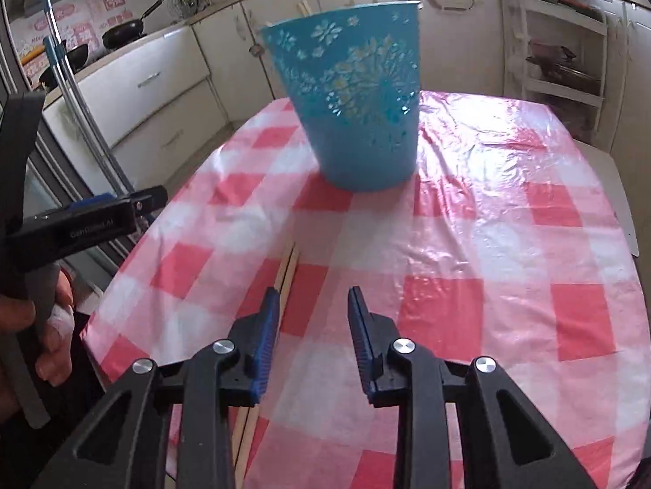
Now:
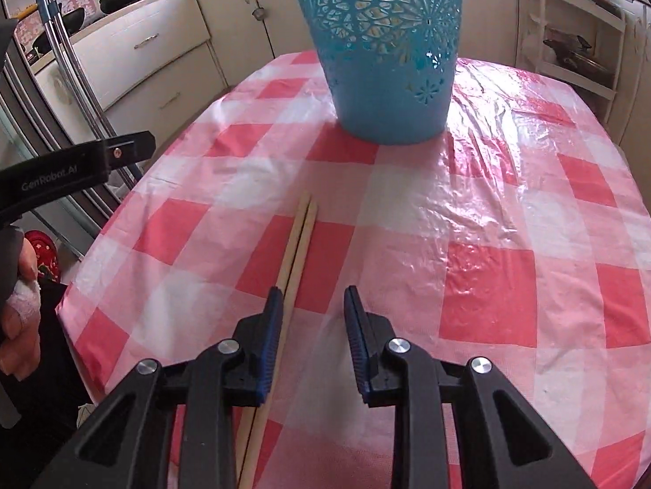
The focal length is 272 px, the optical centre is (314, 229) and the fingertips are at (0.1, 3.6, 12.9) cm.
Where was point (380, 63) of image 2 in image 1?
[346, 125]
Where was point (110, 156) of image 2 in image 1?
[134, 209]
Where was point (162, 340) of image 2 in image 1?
[177, 359]
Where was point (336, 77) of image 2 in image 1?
[313, 138]
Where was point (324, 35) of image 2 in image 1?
[300, 102]
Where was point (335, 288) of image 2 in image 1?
[310, 319]
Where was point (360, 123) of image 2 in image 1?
[337, 173]
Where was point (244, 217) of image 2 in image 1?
[241, 260]
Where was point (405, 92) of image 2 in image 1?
[371, 147]
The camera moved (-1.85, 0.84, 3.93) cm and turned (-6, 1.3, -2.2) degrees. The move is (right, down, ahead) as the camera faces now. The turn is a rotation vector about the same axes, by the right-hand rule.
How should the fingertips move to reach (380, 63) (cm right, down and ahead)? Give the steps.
Match in image 1: (346, 125)
Lens distortion: too large to triangulate
Depth ≈ 14.3 cm
Right of the camera ≈ 4.1 cm
Down from the camera ≈ -10.3 cm
From the fingertips = (right, down, depth) - fingertips = (4.1, -10.3, 14.3) - (0.1, 3.6, 12.9) = (4.0, -13.9, 1.4) cm
Is that point where the fingertips would close? no
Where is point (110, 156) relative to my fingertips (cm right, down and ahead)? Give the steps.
Match in image 1: (134, 209)
Lens distortion: too large to triangulate
Depth ≈ 11.1 cm
Right of the camera ≈ -10.9 cm
Down from the camera ≈ -3.9 cm
From the fingertips = (right, down, depth) - fingertips = (-10.9, -3.9, 11.1) - (0.1, 3.6, 12.9) = (-11.0, -7.5, -1.8) cm
Is that point where the fingertips would close? no
